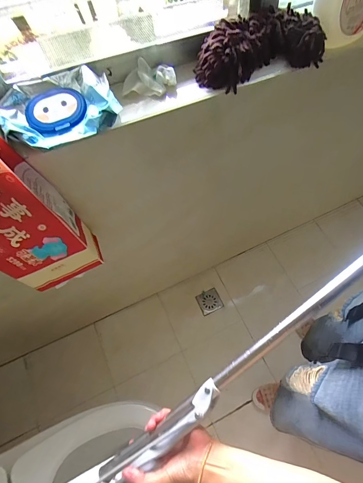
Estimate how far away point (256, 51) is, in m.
0.503
